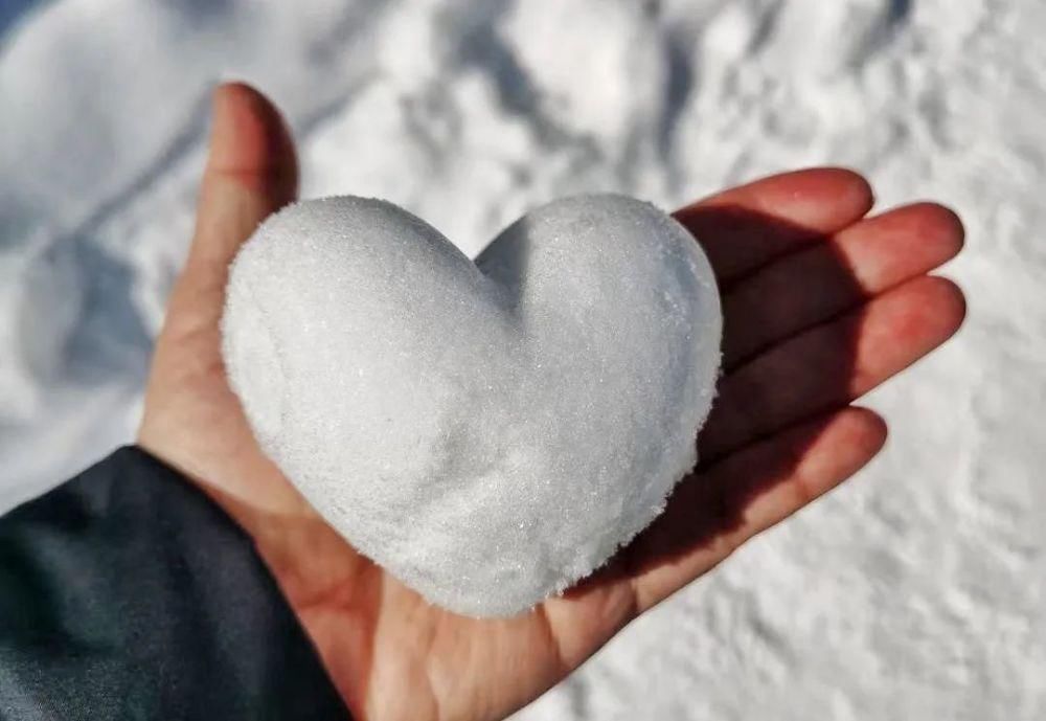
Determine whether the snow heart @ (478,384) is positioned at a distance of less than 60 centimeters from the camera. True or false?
true
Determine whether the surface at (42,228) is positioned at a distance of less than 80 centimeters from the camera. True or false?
true
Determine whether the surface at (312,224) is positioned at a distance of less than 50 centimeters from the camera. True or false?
true
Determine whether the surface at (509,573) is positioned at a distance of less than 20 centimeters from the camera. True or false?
false
